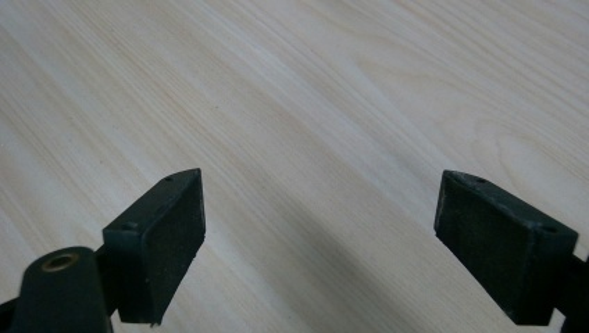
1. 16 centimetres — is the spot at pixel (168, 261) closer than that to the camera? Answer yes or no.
Yes.
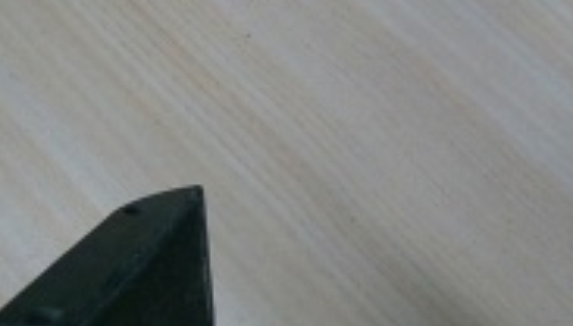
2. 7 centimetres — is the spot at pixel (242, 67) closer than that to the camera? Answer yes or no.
No.
